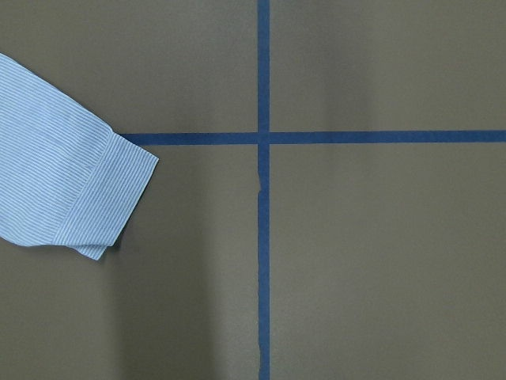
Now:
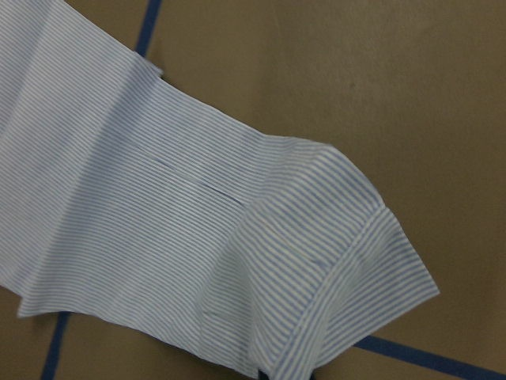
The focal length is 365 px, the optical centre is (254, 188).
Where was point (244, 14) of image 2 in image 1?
out of view
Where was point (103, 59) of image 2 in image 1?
out of view
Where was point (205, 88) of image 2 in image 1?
out of view
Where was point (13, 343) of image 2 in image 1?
out of view
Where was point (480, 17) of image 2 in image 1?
out of view
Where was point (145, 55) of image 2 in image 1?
out of view
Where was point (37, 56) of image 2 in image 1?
out of view
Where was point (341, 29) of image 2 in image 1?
out of view
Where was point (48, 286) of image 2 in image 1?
out of view
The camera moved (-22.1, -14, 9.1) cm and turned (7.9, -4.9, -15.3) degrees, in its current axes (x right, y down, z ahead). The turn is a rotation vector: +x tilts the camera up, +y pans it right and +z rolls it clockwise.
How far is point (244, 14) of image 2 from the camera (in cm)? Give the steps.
In image 1: out of view, so can't triangulate
Estimated depth: about 26.3 cm
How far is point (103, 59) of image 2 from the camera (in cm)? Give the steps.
In image 1: out of view, so can't triangulate
Estimated depth: about 27.0 cm
